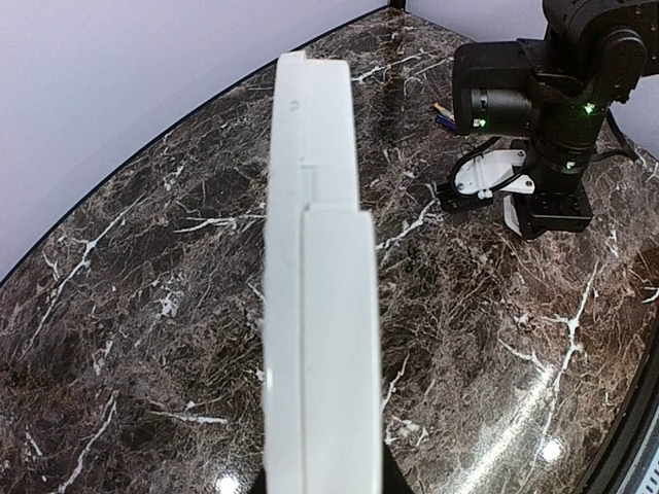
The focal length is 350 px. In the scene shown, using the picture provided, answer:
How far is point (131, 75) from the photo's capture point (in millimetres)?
412

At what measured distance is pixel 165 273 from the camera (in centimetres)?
38.1

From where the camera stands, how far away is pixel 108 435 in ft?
0.97

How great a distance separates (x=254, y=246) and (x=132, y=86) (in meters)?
0.31

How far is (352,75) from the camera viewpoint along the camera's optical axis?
0.53 meters

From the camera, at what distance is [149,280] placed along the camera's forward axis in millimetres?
378

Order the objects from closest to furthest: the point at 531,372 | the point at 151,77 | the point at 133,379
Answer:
1. the point at 531,372
2. the point at 133,379
3. the point at 151,77

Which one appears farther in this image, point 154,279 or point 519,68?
point 154,279

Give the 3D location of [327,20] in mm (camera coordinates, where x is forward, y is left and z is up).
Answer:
(605, -14, 456)

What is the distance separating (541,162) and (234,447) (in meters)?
0.38

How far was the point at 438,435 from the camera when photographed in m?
0.28

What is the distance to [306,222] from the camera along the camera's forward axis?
1.88 inches

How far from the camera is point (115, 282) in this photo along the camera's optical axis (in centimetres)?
38.0

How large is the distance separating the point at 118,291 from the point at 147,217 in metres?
0.10

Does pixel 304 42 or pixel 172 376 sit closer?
pixel 172 376

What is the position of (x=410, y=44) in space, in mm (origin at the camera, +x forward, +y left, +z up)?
(569, -166, 379)

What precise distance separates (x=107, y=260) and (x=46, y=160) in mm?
183
